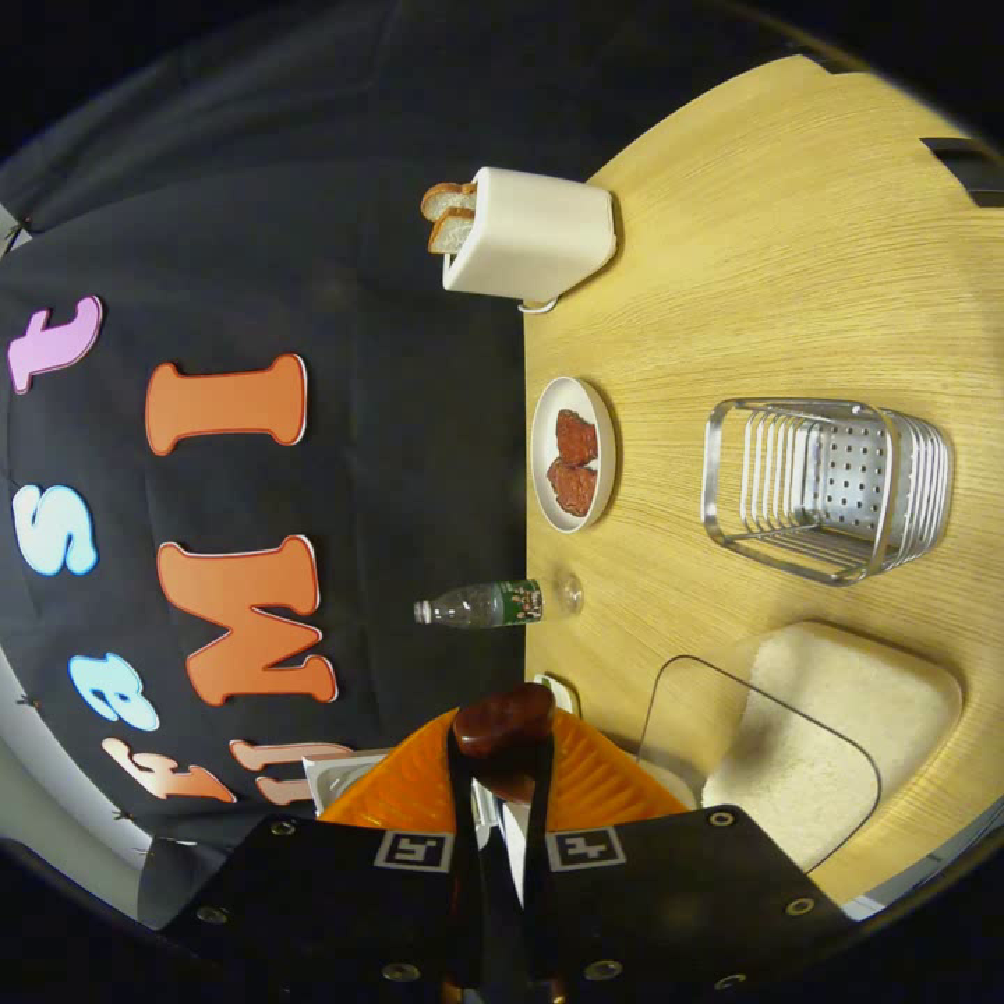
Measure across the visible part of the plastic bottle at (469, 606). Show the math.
Real span ≈ 16.4 cm
Edge pixels: (413, 610), (542, 603)
Span in pixels = √((542 − 413)² + (610 − 603)²) = 129 px
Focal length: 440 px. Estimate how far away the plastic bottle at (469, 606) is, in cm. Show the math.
Distance from the camera = focal length × real span ÷ span in pixels = 440 × 16.4 ÷ 129 = 55.9 cm
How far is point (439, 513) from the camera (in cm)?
73.6
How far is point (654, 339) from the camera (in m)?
0.376
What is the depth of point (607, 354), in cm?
46.1
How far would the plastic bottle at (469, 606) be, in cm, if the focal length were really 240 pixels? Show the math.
Distance from the camera = focal length × real span ÷ span in pixels = 240 × 16.4 ÷ 129 = 30.5 cm
